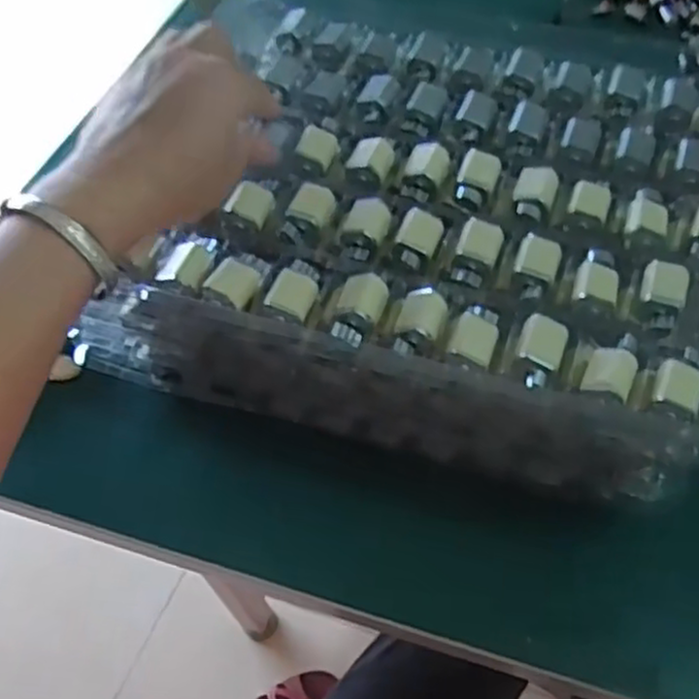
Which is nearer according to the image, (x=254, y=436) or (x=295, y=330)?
(x=295, y=330)

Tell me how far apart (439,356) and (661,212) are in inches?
5.83

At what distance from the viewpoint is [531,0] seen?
0.696 metres

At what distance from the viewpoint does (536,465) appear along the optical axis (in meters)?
0.378

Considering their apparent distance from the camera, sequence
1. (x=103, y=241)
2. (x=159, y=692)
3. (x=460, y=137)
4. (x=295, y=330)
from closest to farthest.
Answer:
(x=103, y=241), (x=295, y=330), (x=460, y=137), (x=159, y=692)

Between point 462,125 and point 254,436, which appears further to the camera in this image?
point 254,436

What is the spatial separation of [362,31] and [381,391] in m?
0.243

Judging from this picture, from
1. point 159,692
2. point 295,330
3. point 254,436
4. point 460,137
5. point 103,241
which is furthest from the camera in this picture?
point 159,692

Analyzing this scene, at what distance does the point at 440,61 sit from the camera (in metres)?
0.475

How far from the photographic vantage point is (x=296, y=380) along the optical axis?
411 mm

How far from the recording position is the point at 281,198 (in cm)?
40.8

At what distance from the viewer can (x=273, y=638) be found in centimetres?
108.5

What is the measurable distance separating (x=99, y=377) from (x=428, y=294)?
242mm

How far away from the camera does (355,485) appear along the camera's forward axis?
1.615ft

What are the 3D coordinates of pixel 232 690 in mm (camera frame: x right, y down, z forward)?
(-175, 510, 1059)

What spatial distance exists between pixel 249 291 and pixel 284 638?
2.815ft

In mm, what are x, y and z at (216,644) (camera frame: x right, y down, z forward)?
(-199, 443, 1075)

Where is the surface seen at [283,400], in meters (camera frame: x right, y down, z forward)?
(-0.038, 0.031, 0.431)

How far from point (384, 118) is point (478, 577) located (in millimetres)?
291

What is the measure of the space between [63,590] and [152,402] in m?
0.565

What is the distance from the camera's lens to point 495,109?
1.448 feet

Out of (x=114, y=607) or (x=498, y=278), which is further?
(x=114, y=607)

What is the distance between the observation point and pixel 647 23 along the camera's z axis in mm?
658
